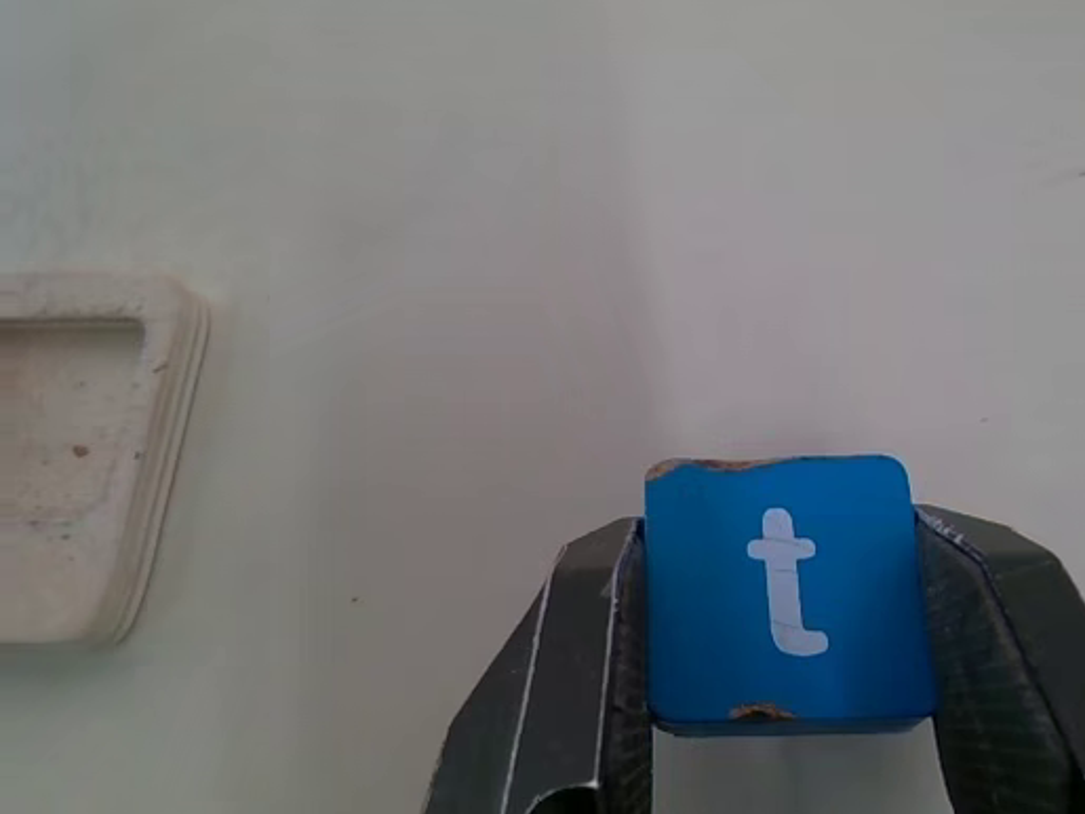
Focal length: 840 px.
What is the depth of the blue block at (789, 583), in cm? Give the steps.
True span ≈ 3.1 cm
Edge pixels: (786, 460), (793, 730)
Span in pixels = √((793 − 786)² + (730 − 460)²) = 270 px
Depth = focal length × true span / span in pixels = 840 × 3.1 / 270 = 9.6 cm
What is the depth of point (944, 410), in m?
0.118
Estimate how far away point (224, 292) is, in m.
0.136
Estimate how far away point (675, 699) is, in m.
0.091
